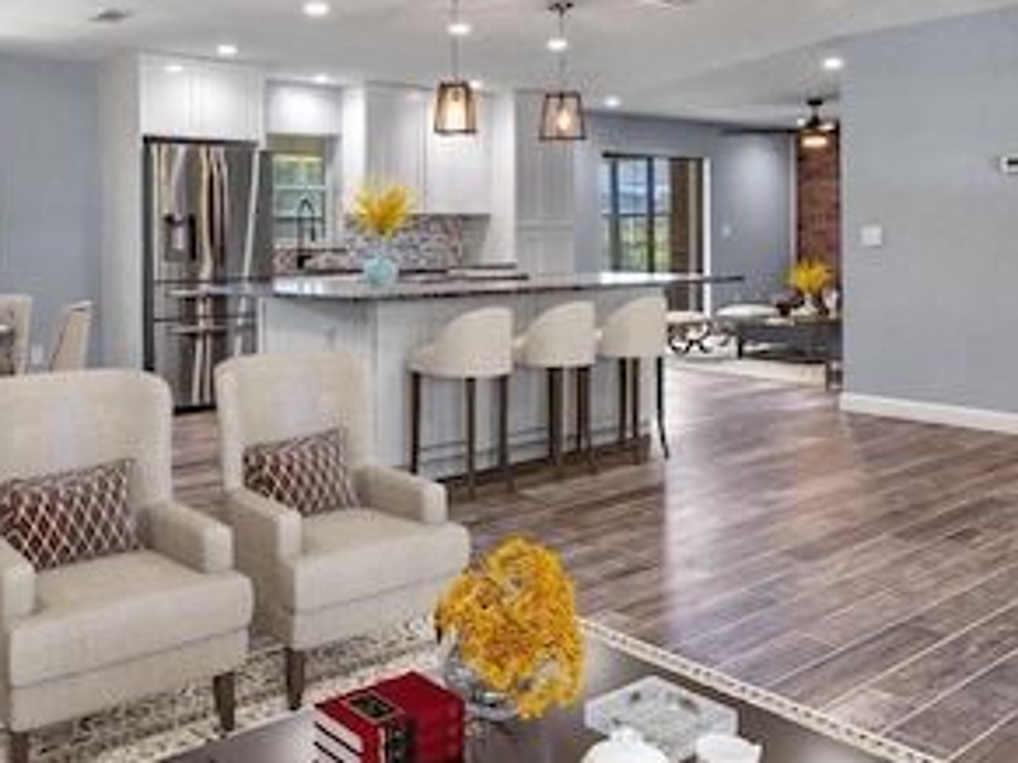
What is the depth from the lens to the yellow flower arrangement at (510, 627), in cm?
181.9
